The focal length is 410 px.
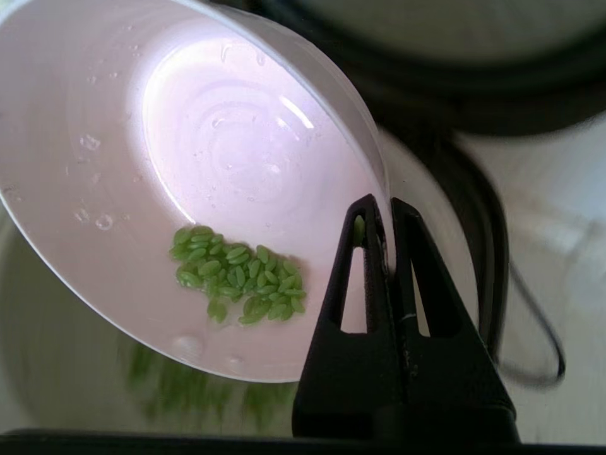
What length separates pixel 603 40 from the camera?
0.587 feet

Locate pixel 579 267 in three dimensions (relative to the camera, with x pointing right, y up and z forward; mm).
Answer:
(316, -46, 433)

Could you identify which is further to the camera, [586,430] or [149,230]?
[586,430]

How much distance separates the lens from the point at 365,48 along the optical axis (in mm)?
242

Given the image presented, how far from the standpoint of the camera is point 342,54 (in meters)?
0.248

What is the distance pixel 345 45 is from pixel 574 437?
384 mm

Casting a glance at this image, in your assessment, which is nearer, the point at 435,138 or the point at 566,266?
the point at 435,138

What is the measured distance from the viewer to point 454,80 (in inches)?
9.08

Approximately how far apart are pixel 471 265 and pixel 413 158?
0.258 feet

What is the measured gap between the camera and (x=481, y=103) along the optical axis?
0.752 feet

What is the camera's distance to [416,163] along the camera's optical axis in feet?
0.858

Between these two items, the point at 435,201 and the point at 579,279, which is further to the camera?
the point at 579,279

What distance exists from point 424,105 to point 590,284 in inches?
13.21

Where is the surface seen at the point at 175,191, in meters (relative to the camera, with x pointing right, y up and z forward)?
(-0.065, 0.019, 0.216)

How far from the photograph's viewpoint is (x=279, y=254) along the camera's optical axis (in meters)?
0.214

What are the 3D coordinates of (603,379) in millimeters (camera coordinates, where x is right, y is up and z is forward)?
(299, -152, 372)

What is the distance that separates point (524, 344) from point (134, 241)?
1.194 ft

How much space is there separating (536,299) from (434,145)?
9.86 inches

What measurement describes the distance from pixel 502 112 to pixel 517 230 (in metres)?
0.270

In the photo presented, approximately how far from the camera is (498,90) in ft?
0.723

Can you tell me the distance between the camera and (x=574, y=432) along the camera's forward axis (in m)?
0.342
